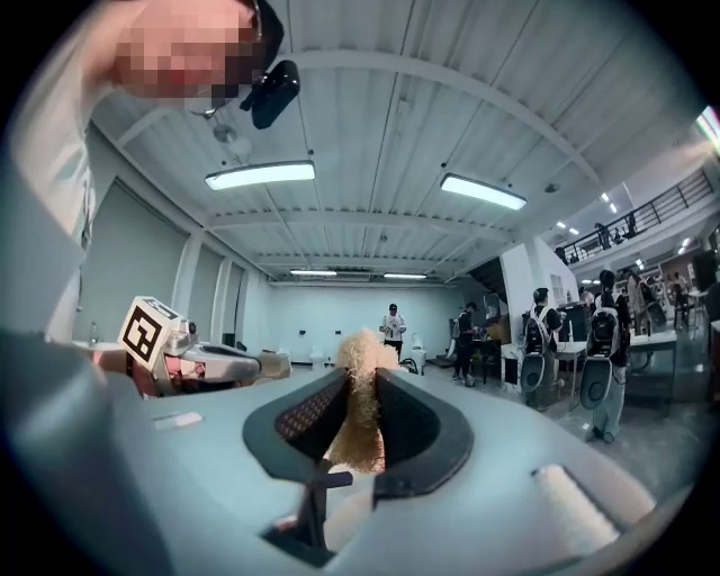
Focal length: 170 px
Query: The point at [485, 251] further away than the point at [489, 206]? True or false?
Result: True
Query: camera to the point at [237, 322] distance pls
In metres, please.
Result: It's 3.50 m away.
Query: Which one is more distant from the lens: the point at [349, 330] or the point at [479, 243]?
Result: Probably the point at [349, 330].
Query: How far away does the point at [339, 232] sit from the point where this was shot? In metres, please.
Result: Maybe 2.91 m.
